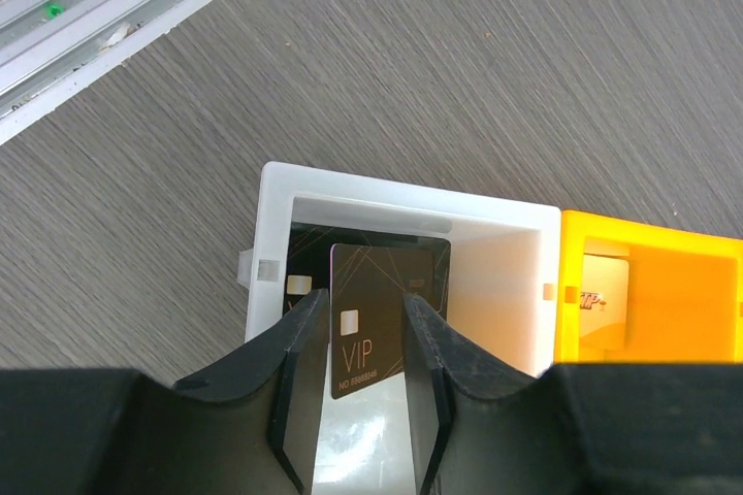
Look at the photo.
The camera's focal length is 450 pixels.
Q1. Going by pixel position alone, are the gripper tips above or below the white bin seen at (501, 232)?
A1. The gripper tips appear below the white bin seen at (501, 232) in the 2D image.

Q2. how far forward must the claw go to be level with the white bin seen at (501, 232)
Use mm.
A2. About 45 millimeters, forward only.

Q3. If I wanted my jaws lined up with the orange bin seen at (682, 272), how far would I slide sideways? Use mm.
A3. 171 millimeters right, more or less.

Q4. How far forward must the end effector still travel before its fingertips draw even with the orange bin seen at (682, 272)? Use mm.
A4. Roughly 60 millimeters ahead of the tips.

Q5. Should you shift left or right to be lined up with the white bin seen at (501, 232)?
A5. Hmm, right.

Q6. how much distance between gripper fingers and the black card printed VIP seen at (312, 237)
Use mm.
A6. Around 51 millimeters to the black card printed VIP seen at (312, 237).

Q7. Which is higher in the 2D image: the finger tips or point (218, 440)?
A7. The finger tips are higher in the 2D image.

